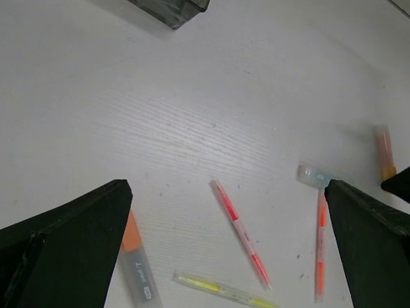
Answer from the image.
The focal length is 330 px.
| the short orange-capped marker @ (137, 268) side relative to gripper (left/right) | left |
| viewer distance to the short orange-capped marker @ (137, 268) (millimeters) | 323 |
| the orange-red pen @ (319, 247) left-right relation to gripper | right |
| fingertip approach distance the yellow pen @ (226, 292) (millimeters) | 30 |
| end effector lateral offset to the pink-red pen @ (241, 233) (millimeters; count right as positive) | 6 |
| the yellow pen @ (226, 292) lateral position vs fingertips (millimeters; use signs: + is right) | -11 |
